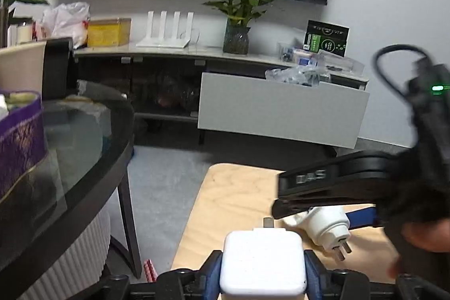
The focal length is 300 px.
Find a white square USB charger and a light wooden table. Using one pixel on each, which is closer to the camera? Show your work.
White square USB charger: at (263, 266), depth ≈ 12.4 cm
Light wooden table: at (225, 193), depth ≈ 32.6 cm
Depths: 12.4 < 32.6
Answer: white square USB charger
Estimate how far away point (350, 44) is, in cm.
112.3
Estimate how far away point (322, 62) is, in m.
0.99
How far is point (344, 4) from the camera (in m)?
1.03
